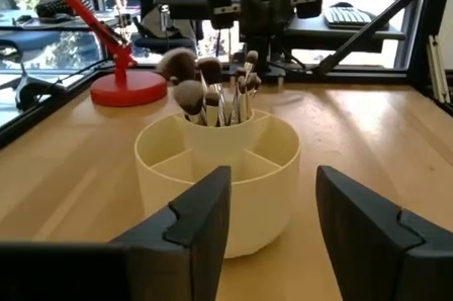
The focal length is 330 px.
With respect to the gripper tips, the lateral displacement of the makeup brush seen at [186, 93] is two inches left.
In camera coordinates, the makeup brush seen at [186, 93] has a depth of ten inches.
